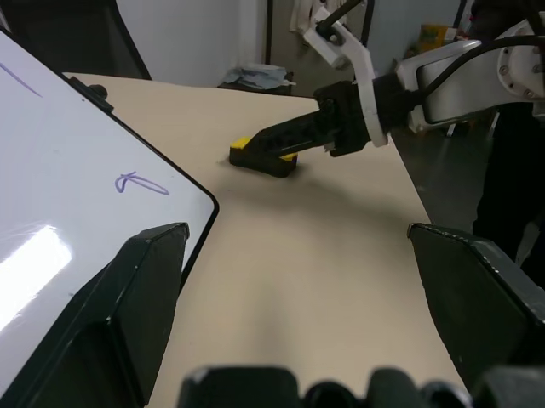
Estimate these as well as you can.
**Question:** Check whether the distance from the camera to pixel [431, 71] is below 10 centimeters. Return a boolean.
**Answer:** False

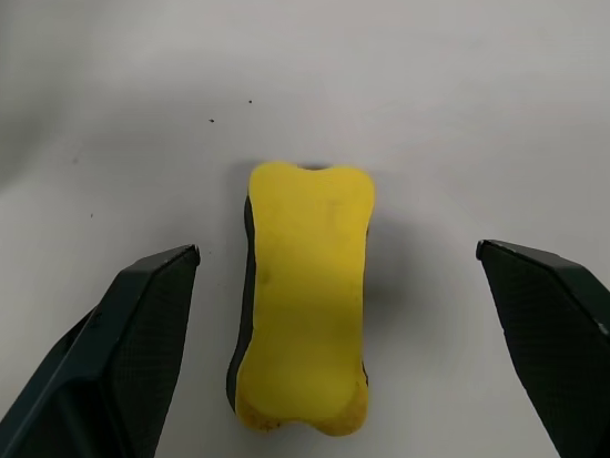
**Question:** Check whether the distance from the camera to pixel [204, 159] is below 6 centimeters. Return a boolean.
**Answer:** False

